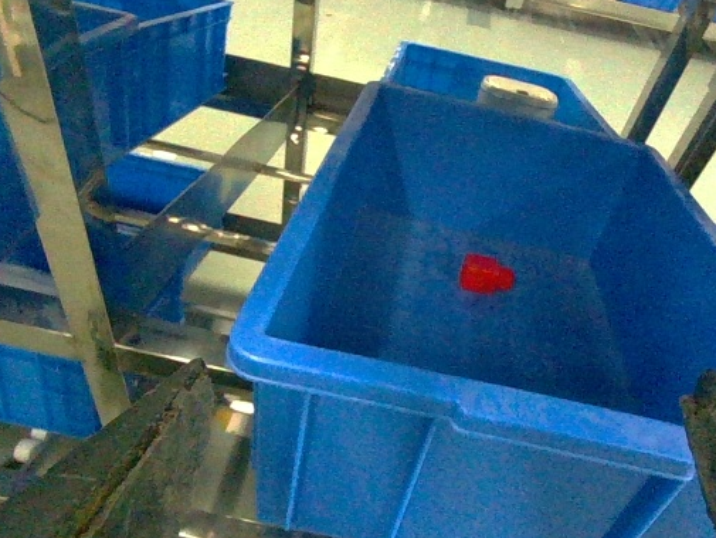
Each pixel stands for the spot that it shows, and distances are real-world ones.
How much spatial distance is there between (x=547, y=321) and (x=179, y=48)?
0.679 meters

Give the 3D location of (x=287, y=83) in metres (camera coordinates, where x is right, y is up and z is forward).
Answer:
(-0.136, 0.362, 1.096)

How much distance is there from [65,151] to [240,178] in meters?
0.457

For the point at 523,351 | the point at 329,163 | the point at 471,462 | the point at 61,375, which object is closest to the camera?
the point at 471,462

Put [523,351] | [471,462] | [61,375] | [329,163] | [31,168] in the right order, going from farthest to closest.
[61,375]
[523,351]
[329,163]
[31,168]
[471,462]

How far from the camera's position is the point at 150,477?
8.0 centimetres

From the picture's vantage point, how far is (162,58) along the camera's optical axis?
2.732 feet

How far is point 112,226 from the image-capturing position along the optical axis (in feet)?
1.490

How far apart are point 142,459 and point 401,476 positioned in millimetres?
263

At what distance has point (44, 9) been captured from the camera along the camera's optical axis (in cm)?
31.6

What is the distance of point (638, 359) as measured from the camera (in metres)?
0.550

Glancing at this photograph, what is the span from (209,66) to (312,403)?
868 mm

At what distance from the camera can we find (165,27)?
0.808 metres

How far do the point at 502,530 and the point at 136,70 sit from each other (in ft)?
2.336

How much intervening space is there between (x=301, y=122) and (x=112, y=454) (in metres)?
1.077

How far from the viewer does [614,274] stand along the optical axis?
2.141 ft

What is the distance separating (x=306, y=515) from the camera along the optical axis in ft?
1.192

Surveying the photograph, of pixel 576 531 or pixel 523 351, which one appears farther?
pixel 523 351

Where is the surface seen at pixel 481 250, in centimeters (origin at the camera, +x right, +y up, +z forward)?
(15.9, 2.4, 71.4)

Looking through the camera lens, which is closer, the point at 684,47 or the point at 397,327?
the point at 397,327

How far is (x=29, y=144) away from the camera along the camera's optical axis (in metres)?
0.370

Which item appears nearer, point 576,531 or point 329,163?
point 576,531

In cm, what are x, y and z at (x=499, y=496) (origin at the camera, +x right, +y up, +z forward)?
(8.0, -12.8, 31.5)
